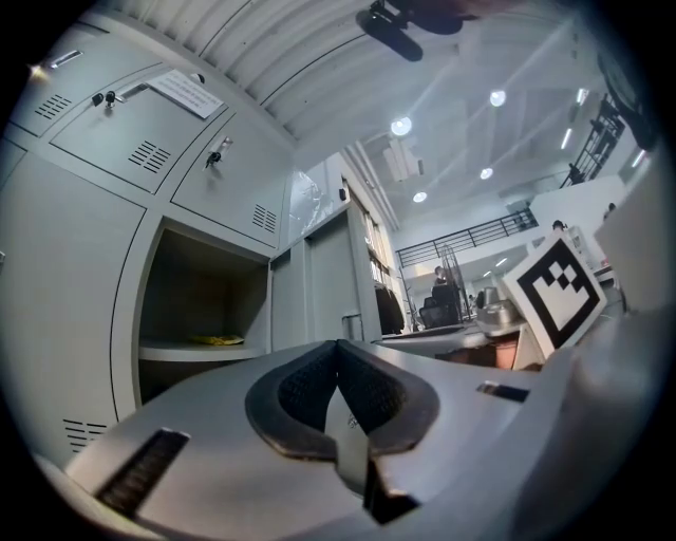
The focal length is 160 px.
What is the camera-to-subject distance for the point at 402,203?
5.223 meters

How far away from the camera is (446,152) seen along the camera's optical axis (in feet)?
10.896

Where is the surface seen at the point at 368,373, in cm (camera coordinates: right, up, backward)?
(1.7, -5.8, -7.5)

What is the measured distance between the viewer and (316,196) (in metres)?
0.831

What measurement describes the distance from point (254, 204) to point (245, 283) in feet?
0.875

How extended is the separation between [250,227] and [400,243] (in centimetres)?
619.0

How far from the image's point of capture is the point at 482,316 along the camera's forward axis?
0.366 feet

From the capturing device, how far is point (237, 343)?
423 mm

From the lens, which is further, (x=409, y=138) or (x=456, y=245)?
(x=456, y=245)

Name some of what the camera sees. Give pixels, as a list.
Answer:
- locker door (327, 285)

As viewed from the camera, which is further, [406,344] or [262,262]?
[262,262]

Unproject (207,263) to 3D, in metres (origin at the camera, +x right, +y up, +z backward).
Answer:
(-0.349, 0.006, -0.363)

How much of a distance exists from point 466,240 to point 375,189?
145.79 inches

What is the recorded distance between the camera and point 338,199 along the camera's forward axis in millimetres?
2226

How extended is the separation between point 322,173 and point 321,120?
82.8cm

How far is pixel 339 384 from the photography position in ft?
0.333

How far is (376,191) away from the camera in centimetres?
463.9

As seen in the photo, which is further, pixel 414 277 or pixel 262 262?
pixel 414 277
